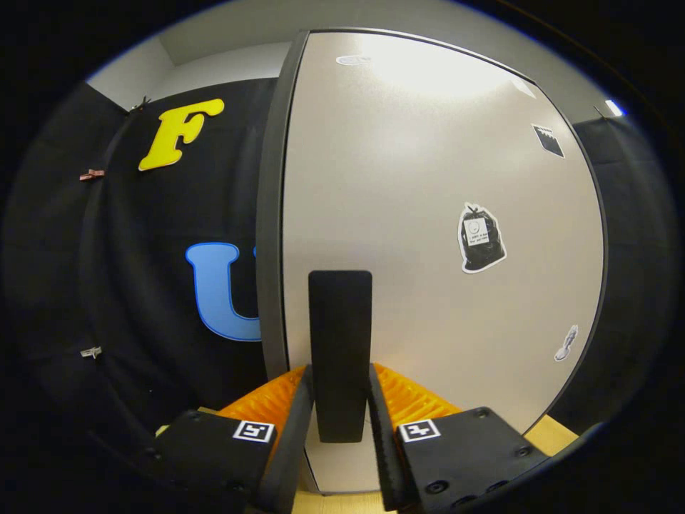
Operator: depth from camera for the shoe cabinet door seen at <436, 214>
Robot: It's roughly 14.8 cm from the lens.
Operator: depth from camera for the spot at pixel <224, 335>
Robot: It's roughly 56.1 cm from the lens.
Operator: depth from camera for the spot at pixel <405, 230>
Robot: It's roughly 14.7 cm from the lens.
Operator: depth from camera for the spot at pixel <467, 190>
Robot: It's roughly 14.9 cm from the lens.
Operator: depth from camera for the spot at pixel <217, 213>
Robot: It's roughly 56.4 cm from the lens.
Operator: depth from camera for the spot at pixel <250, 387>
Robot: It's roughly 57.2 cm from the lens.
